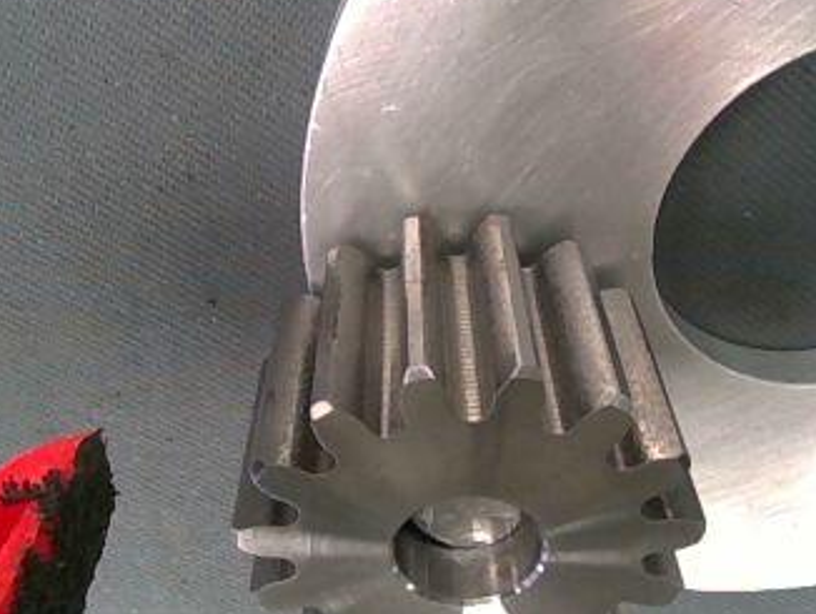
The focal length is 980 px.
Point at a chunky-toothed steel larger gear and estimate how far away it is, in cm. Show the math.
Location: (466, 482)
Edges: (238, 529), (660, 388)
Size in pixels = √((660 − 238)² + (529 − 388)²) = 445 px
Actual size ≈ 4.6 cm
Distance = focal length × actual size ÷ size in pixels = 980 × 4.6 ÷ 445 = 10.1 cm
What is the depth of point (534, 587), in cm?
10.4
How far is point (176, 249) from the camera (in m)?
0.130
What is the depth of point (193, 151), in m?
0.122
